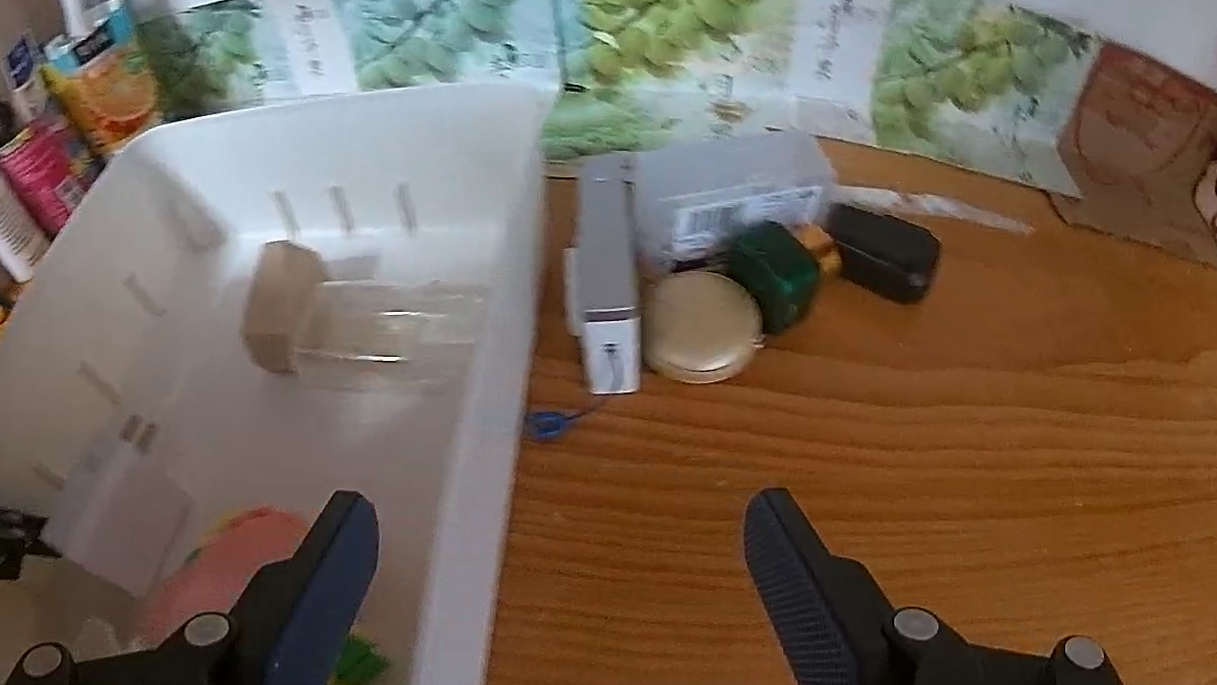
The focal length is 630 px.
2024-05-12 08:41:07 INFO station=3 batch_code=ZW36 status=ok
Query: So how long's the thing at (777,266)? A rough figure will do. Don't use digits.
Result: Forty-six millimetres
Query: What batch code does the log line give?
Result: The log line gives the batch code ZW36.
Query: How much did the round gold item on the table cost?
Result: The photo can't show that.
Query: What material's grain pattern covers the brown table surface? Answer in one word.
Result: Wood
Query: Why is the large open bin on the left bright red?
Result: The large open bin on the left is white, not bright red.
